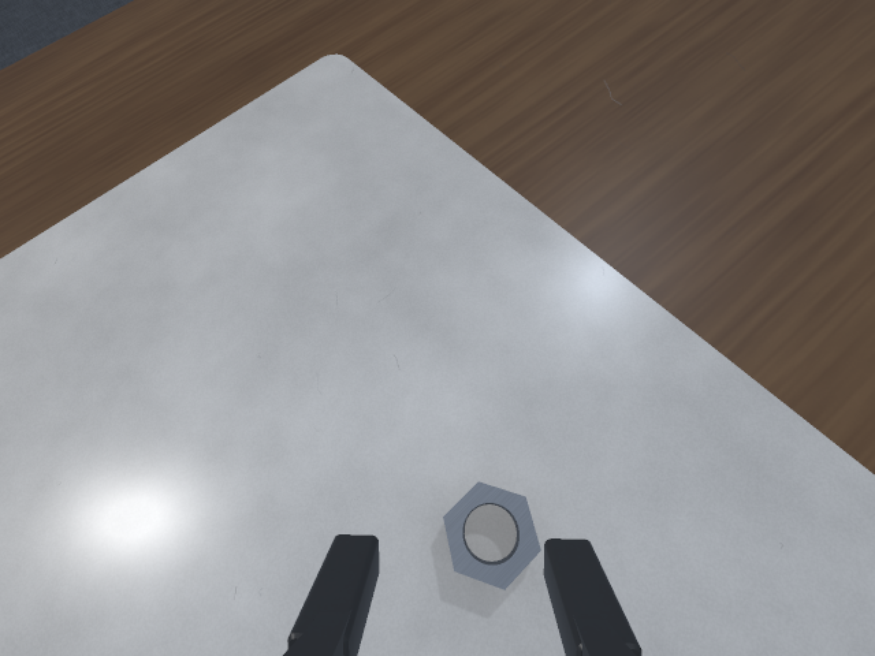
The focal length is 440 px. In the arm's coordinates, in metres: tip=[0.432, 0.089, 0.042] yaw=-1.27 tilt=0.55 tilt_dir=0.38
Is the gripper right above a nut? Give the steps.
Nut: at (521, 552)
Going straight down, the gripper lands at: (468, 545)
Gap right in the picture ≈ 0.016 m
Gap up in the picture ≈ -0.001 m
Picture right, in the arm's axes = (cos(yaw), sin(yaw)) = (cos(-1.27), sin(-1.27)) = (0.296, -0.955)
Picture up, in the arm's axes = (-sin(yaw), cos(yaw)) = (0.955, 0.296)
Move = gap right * picture right + gap up * picture up = 0.016 * (0.296, -0.955) + (-0.001) * (0.955, 0.296) = (0.004, -0.016) m
Target = tip + move = (0.432, 0.089) + (0.004, -0.016) = (0.436, 0.073) m
Length of the move = sqrt(0.004^2 + (-0.016)^2) = 0.016 m
Lined up (within 0.02 m)? 0.016 < 0.02, so yes
